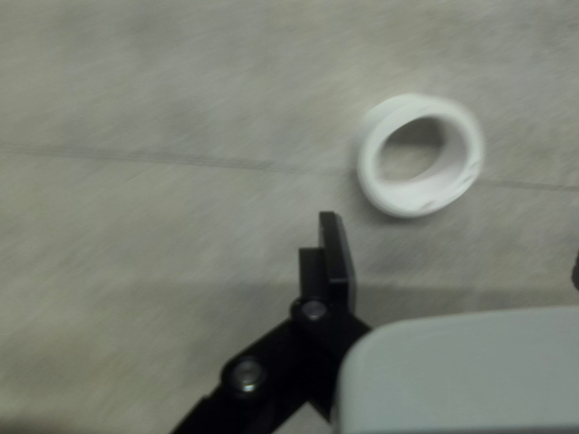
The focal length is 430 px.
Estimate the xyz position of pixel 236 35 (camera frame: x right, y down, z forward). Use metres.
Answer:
(-0.027, -0.094, 0.227)

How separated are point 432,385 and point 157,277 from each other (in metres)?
0.237

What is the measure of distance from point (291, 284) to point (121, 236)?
11.0cm

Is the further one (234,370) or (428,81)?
(428,81)

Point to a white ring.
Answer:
[420,156]

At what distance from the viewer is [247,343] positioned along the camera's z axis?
30.0 centimetres

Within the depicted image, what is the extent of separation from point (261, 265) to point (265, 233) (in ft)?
0.075

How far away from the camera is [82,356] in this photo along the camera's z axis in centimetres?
30.3

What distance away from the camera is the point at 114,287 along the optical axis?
0.927 feet

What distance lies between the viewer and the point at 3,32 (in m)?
0.226

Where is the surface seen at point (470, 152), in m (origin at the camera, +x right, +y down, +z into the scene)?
(0.101, -0.036, 0.239)

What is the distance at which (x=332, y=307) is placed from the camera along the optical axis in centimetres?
10.6

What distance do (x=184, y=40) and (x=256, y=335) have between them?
18.9 cm

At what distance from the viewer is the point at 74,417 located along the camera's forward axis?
0.324 meters

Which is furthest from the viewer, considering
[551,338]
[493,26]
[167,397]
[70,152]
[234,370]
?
[167,397]

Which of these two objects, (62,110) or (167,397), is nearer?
(62,110)

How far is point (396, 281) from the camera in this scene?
0.926 ft

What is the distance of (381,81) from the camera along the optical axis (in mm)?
236
